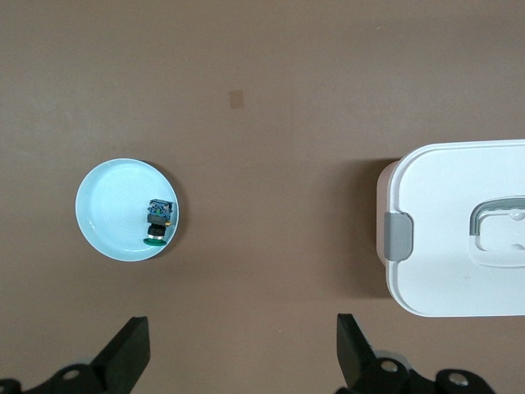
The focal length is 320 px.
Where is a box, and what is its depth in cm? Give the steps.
Location: (459, 222)
Edges: (450, 143), (450, 317)
Size in the image = 317 - 143 = 174 px
Real size ≈ 23.5 cm
Depth = focal length · real size / size in the image = 320 · 23.5 / 174 = 43.2 cm
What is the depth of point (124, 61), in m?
0.545
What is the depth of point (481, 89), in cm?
53.8
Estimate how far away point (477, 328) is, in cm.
58.8
